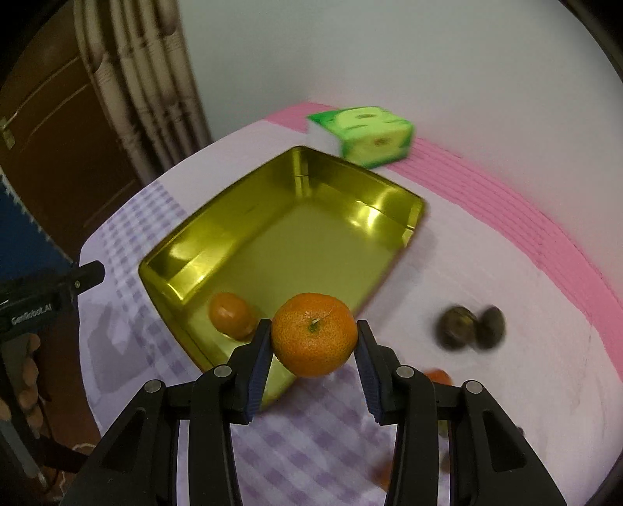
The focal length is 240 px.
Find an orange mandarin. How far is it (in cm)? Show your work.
Pixel: (314, 335)
Edge pixels: (271, 335), (357, 335)
Size in the image = 357 - 271 = 86 px
Actual size ≈ 3.7 cm
Distance = focal length · actual size / size in the image = 240 · 3.7 / 86 = 10.3 cm
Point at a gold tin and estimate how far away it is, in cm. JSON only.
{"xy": [405, 224], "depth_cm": 24.6}
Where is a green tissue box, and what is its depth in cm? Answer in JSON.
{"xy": [362, 136], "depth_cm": 26.6}
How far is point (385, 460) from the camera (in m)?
0.132
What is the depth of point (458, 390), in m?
0.065
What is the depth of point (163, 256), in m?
0.203
